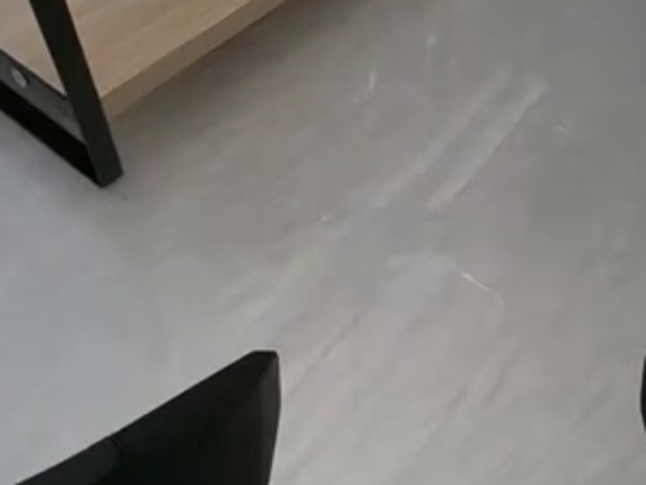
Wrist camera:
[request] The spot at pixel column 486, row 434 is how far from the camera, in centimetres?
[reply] Maybe 24.4 cm.
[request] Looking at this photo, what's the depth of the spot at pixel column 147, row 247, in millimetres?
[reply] Around 282 mm.
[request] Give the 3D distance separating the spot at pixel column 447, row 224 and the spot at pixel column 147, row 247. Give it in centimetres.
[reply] About 12.3 cm apart.
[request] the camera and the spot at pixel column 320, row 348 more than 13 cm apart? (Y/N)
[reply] Y
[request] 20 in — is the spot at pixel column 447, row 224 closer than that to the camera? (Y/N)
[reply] Y
